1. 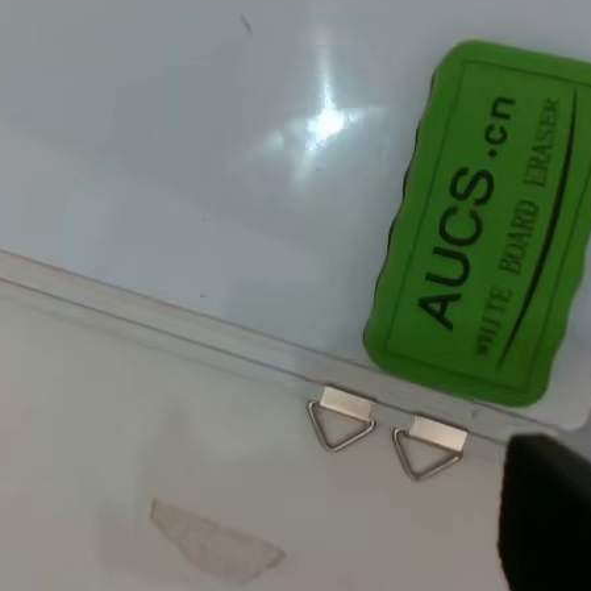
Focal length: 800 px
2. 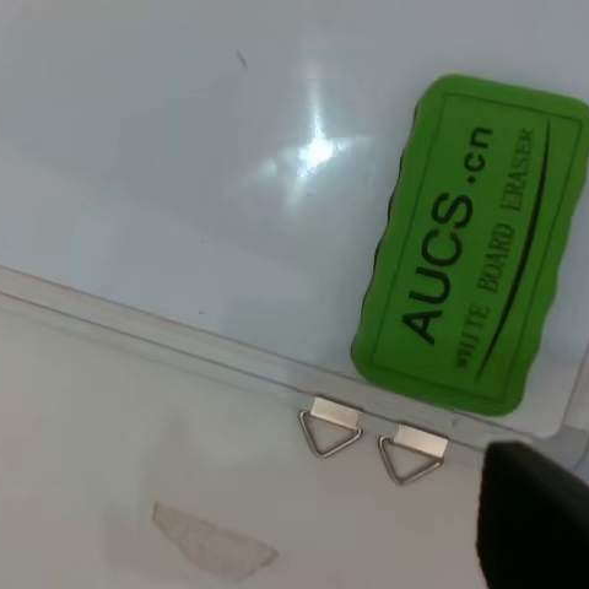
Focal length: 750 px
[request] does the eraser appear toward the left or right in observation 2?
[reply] Right.
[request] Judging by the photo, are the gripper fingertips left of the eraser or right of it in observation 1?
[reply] Left.
